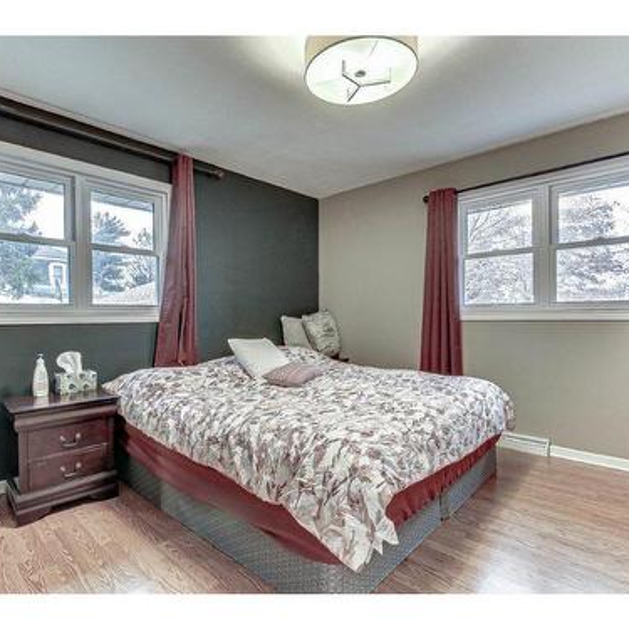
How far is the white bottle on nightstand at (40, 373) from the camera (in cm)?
241.8
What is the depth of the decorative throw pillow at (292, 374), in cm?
267.4
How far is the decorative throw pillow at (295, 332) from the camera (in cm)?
398.0
